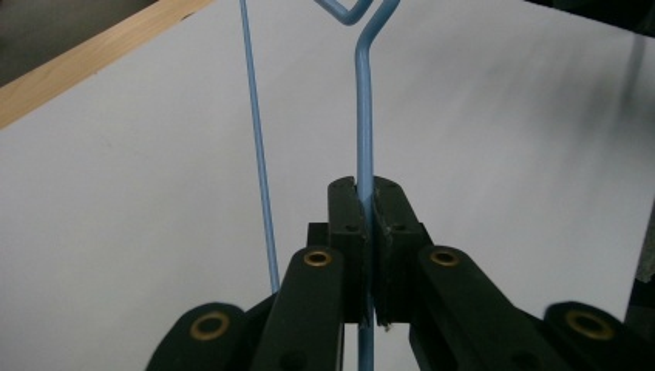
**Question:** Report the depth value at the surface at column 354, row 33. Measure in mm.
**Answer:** 381

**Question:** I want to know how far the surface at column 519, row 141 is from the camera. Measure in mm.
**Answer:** 294

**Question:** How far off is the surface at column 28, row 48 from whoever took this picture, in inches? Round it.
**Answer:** 52

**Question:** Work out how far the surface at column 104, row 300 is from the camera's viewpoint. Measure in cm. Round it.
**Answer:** 22

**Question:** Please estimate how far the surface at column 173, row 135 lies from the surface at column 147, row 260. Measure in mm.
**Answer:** 118

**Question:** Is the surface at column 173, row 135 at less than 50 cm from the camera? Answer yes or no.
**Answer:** Yes

